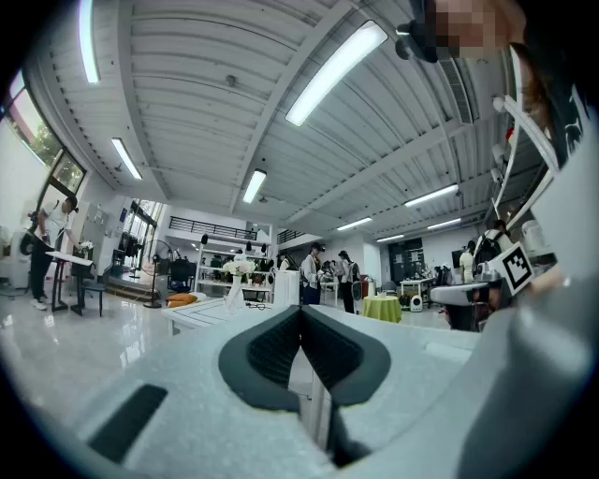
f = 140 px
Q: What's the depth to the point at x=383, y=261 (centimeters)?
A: 477.3 cm
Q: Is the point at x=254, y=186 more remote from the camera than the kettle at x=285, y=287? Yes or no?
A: Yes
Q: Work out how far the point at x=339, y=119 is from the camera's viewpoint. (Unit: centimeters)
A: 150.1 cm
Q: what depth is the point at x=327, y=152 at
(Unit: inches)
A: 82.1 in
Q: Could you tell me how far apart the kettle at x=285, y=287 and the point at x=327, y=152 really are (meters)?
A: 2.228 m
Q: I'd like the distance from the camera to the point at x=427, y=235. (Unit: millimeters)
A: 4291 mm
